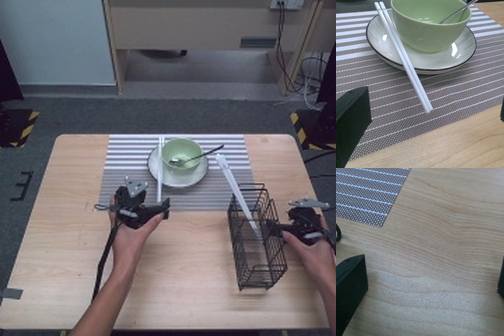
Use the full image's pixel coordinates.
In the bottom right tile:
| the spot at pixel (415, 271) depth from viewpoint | 105 millimetres. |
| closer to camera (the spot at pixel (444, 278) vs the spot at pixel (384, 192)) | The spot at pixel (444, 278). |
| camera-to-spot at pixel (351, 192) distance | 141 millimetres. |
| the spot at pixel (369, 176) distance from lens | 151 millimetres. |
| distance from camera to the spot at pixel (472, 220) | 125 millimetres. |
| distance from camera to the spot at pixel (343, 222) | 124 millimetres. |
